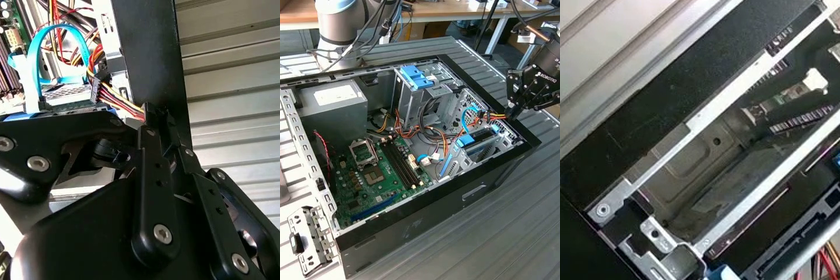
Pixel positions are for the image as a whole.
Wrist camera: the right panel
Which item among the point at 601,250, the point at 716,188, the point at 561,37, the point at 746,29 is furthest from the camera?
the point at 561,37

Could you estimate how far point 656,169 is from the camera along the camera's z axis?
0.169 meters

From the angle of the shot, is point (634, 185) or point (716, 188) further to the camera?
point (716, 188)

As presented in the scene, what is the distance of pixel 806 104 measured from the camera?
0.880 ft

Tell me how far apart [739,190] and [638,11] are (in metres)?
0.177

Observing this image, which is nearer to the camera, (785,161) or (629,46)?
(785,161)

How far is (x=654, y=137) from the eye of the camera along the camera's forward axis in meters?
0.164

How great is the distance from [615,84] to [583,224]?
0.657 feet

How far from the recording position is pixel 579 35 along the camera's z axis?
337 mm

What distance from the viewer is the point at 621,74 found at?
1.121 ft

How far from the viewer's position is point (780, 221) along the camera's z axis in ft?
0.632

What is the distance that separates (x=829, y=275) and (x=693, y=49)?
19.6cm

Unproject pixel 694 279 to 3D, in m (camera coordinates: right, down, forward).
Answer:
(-0.002, 0.058, 0.180)

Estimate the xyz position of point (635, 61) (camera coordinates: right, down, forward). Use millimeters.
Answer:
(-50, -59, 345)

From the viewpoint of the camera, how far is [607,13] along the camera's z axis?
344 millimetres

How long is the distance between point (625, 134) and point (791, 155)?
7.5 centimetres

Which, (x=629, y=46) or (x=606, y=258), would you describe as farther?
(x=629, y=46)

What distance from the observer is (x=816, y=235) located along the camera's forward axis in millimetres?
200

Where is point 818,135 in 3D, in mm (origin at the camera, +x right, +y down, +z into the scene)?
(51, -1, 199)

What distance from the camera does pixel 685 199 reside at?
0.336 meters

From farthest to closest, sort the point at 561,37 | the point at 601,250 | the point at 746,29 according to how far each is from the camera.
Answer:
the point at 561,37 → the point at 746,29 → the point at 601,250

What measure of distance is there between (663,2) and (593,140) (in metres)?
0.223

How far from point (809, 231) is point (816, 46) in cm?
8.9
